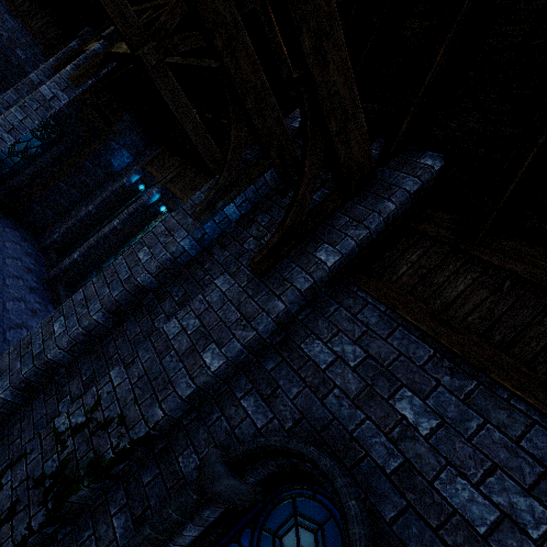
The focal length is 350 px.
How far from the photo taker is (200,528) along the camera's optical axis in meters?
2.69

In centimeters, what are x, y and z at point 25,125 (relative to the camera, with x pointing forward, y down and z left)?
(885, -353, 597)

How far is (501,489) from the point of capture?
6.65 ft

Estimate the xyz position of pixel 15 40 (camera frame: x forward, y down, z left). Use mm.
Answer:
(13831, -8582, 9526)

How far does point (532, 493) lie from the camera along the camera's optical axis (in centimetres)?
196

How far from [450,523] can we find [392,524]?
13.7 inches

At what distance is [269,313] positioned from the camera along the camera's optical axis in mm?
3336

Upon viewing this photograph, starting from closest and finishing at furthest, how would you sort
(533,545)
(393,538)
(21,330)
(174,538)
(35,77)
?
(533,545) < (393,538) < (174,538) < (21,330) < (35,77)

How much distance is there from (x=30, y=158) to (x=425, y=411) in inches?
737

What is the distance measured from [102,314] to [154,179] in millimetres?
12241

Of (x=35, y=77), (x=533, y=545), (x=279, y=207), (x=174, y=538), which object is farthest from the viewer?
(x=35, y=77)

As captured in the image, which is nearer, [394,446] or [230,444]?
[394,446]

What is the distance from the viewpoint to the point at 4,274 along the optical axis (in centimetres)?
1150

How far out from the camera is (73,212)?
662 inches

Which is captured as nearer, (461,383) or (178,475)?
(461,383)

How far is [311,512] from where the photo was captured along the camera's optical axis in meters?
2.76

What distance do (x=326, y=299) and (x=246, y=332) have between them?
2.84 feet

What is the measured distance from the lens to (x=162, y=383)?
11.0ft

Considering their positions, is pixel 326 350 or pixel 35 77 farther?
pixel 35 77

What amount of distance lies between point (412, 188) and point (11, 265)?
1371cm

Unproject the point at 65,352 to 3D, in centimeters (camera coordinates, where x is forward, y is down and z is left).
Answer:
(459, 104, 273)

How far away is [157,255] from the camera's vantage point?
15.8ft

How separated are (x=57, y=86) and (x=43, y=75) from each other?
3.99 metres
